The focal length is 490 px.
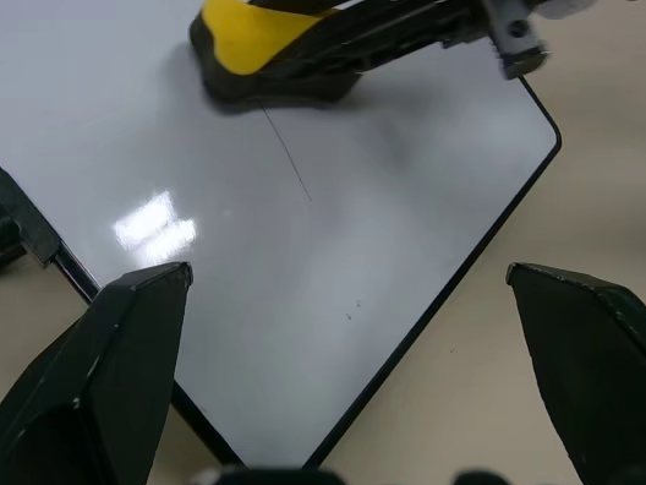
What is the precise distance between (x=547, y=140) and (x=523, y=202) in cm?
5.2

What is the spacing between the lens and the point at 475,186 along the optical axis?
25.6 centimetres

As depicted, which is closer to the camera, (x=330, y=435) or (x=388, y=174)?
(x=330, y=435)

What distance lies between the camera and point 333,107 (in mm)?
218

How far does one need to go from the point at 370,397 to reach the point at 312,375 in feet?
0.087

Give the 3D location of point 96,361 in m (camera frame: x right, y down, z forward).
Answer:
(-0.030, 0.016, 0.062)

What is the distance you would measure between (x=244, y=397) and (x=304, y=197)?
8.0 cm

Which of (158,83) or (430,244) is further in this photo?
(430,244)

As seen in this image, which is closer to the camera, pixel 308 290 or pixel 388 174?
pixel 308 290

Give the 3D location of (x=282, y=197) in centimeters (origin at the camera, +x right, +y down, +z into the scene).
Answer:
(-1.6, -1.7, 19.1)

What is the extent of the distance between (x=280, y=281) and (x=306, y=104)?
0.264ft

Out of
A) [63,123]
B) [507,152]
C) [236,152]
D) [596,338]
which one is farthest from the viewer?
[507,152]

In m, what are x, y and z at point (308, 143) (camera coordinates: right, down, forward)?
(-0.006, -0.042, 0.205)

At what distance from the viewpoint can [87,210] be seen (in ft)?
0.494

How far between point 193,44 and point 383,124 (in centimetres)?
9.6

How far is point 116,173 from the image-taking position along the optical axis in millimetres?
159

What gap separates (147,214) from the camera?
160 mm

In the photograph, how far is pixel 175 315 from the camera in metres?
0.096

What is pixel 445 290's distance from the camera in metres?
0.224

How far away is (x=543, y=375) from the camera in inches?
3.61

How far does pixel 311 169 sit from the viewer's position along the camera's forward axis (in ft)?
0.662

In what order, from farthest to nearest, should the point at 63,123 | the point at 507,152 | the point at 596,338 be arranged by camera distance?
1. the point at 507,152
2. the point at 63,123
3. the point at 596,338

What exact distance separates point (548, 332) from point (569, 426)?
0.055ft
